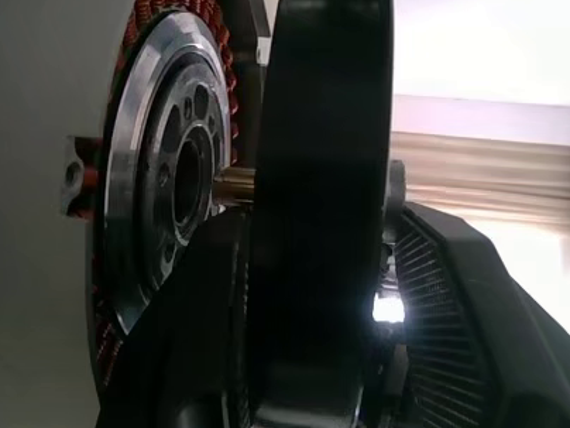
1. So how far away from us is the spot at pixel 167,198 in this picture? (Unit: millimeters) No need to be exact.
90 millimetres
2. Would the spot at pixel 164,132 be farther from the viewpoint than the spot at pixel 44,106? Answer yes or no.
yes
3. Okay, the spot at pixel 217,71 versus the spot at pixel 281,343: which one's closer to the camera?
the spot at pixel 281,343
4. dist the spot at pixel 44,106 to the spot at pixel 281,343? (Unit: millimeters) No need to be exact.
45 millimetres
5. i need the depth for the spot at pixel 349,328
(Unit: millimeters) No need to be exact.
79 millimetres
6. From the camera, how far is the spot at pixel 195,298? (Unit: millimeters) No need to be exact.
69 millimetres
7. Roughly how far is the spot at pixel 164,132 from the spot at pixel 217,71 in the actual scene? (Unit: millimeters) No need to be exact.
32 millimetres
